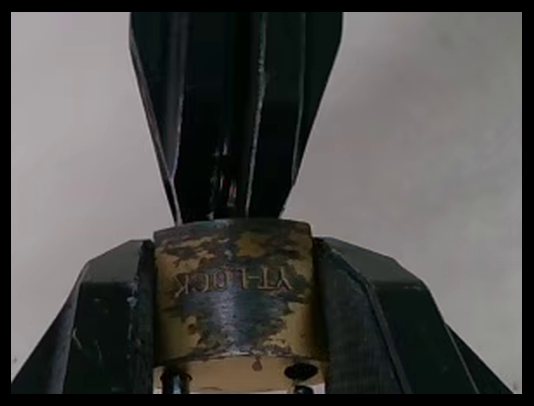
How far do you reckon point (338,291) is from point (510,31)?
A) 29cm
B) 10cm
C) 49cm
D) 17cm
D

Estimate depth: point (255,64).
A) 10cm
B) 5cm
A

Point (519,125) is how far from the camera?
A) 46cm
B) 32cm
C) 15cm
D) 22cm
D

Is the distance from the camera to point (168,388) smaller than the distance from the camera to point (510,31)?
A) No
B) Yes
B

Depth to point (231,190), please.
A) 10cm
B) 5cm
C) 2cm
A

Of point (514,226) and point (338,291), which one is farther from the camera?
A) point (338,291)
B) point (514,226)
B

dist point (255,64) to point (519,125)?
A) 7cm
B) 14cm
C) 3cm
B

